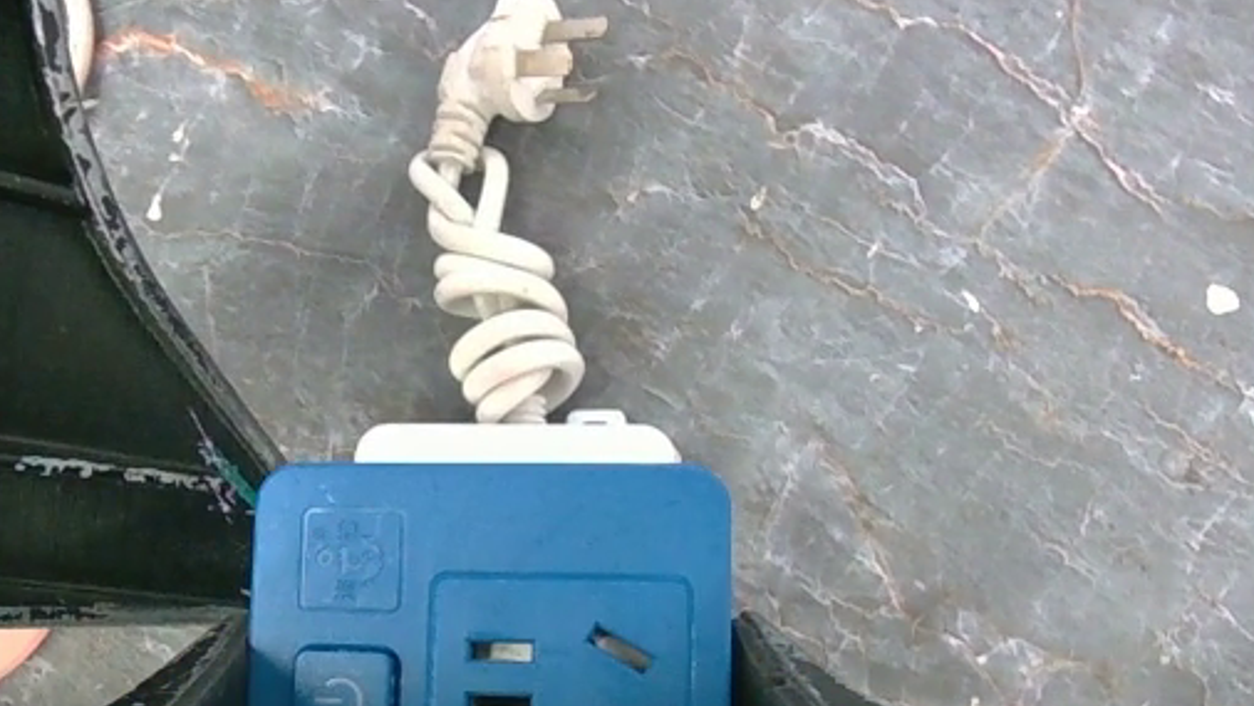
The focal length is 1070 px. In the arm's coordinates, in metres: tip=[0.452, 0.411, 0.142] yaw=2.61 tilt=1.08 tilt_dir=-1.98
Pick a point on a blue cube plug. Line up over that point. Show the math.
Blue cube plug: pixel (489, 704)
Spot straight below the gripper: (496, 634)
Error right in the picture ≈ 0.005 m
Error up in the picture ≈ -0.010 m
Picture right, in the arm's axes = (cos(yaw), sin(yaw)) = (cos(2.61), sin(2.61)) = (-0.862, 0.507)
Picture up, in the arm's axes = (-sin(yaw), cos(yaw)) = (-0.507, -0.862)
Move = error right · picture right + error up · picture up = 0.005 · (-0.862, 0.507) + (-0.010) · (-0.507, -0.862) = (0.001, 0.011) m
New position = tip + move = (0.452, 0.411) + (0.001, 0.011) = (0.453, 0.422) m
Distance to move = √(0.001² + 0.011²) = 0.011 m
Already lined up (within 0.02 m)? 0.011 < 0.02, so yes
